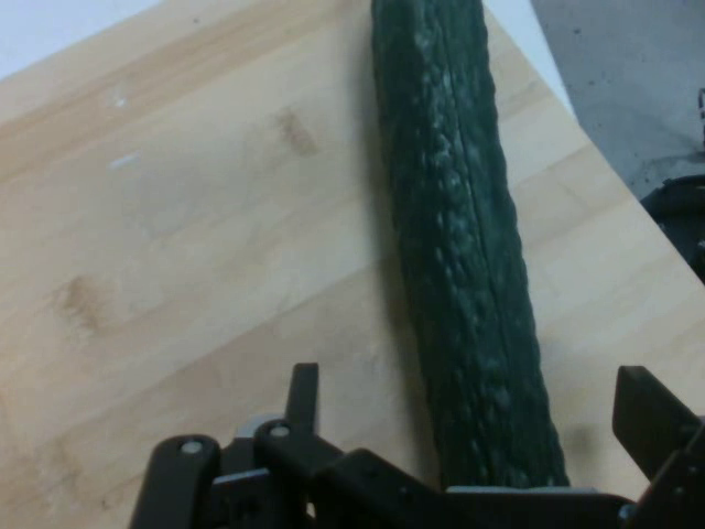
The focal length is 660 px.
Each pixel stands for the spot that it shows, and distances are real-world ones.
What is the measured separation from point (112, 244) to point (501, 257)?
131mm

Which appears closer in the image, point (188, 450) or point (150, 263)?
point (188, 450)

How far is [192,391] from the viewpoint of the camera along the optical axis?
0.215 meters

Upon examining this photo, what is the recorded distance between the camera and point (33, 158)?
0.241 m

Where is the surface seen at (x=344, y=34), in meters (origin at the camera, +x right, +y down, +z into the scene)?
(-0.003, -0.086, 0.252)

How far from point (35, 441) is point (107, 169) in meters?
0.095

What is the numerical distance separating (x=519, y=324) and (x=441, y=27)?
0.314 feet

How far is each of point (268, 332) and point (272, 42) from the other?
0.111m

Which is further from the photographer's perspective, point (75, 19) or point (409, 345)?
point (75, 19)

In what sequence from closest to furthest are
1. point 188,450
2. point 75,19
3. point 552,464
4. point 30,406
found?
1. point 188,450
2. point 552,464
3. point 30,406
4. point 75,19

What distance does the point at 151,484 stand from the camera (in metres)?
0.110

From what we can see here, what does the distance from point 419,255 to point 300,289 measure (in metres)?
0.047

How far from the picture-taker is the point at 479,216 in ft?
0.637

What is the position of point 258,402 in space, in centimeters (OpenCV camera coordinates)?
(-3.0, 4.5, 21.4)

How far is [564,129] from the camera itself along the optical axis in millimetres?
240

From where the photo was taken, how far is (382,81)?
21.8 centimetres

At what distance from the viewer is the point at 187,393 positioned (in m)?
0.215

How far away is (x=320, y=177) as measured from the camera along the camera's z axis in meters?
0.236

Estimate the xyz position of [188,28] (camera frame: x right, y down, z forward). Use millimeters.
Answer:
(-62, -89, 255)

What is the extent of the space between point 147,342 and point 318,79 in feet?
0.368

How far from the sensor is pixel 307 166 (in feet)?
0.778

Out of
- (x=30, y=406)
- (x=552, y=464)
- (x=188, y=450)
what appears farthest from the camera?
(x=30, y=406)

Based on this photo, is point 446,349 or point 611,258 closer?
point 446,349
